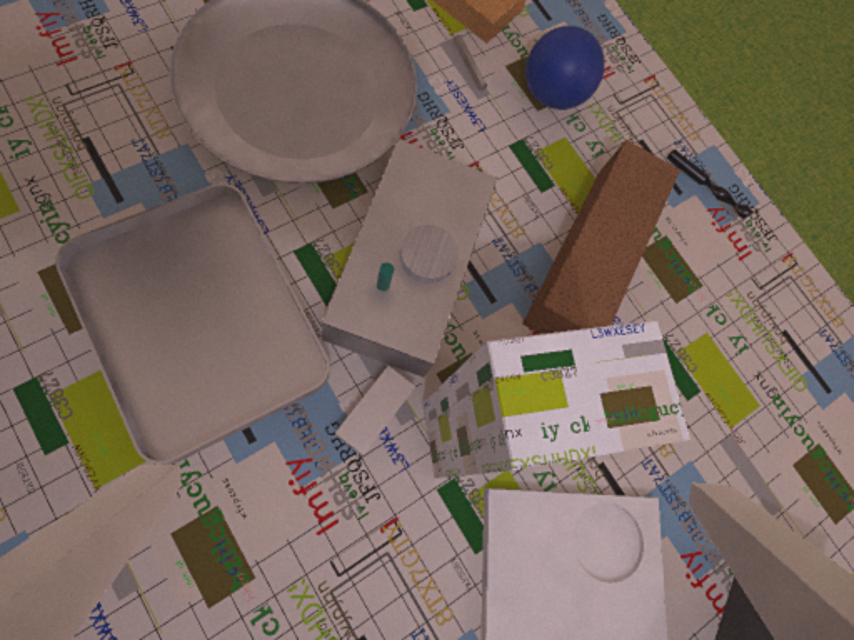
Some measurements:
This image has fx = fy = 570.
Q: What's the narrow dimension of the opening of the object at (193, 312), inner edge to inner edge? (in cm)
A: 13.3 centimetres
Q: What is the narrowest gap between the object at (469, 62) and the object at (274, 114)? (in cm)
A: 5.4 centimetres
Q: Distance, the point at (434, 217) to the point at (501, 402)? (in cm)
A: 21.2 centimetres
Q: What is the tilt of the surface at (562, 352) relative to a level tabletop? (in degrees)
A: 0°
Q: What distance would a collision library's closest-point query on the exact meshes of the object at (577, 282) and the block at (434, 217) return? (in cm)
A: 6.1 centimetres
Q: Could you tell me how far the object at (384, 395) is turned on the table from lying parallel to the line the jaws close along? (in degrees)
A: 55°
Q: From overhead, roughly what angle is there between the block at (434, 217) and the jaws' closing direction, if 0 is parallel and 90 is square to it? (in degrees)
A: 73°
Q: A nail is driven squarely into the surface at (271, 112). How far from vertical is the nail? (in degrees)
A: 0°
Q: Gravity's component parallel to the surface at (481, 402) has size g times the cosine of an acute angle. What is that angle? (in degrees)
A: 0°
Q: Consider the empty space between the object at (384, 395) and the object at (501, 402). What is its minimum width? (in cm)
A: 1.2 centimetres
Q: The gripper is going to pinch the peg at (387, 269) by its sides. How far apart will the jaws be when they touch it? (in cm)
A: 0.9 centimetres
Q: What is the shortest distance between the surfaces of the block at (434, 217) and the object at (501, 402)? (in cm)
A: 1.9 centimetres
